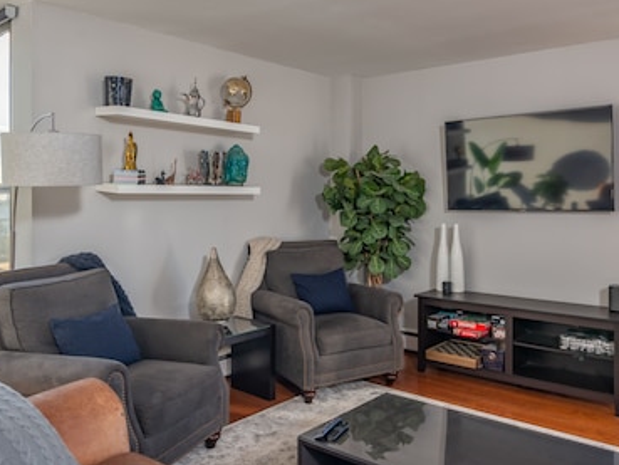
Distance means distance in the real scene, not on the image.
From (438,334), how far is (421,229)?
0.95 m

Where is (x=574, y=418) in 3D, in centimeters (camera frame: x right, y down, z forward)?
(165, 116, 343)

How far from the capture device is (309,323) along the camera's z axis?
3.77m

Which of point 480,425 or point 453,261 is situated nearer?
point 480,425

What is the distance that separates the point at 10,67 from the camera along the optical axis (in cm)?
361

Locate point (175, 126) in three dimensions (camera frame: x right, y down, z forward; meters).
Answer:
(-0.92, -0.73, 4.14)

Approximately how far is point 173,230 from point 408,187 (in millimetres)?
1853

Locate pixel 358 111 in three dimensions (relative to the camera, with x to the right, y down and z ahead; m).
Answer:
(0.45, -1.09, 5.30)

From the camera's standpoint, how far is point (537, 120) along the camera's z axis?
4.17 m

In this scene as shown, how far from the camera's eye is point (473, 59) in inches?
178

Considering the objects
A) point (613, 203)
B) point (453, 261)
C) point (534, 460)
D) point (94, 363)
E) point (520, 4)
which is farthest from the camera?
point (453, 261)

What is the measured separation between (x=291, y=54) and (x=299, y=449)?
3.20 m

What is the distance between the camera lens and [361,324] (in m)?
4.01

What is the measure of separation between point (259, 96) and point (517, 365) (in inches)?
113

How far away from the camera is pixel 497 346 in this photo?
4152mm

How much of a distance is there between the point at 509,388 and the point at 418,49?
2.55 m

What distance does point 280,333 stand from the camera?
3.93 m

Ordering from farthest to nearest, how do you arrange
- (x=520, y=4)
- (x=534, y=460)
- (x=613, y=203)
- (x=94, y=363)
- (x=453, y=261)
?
(x=453, y=261) → (x=613, y=203) → (x=520, y=4) → (x=94, y=363) → (x=534, y=460)

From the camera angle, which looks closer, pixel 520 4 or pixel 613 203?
pixel 520 4

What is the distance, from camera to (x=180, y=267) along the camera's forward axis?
4.22 metres

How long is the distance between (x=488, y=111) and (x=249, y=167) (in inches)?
76.3

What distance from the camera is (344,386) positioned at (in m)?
4.05

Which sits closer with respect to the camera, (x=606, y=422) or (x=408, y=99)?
(x=606, y=422)
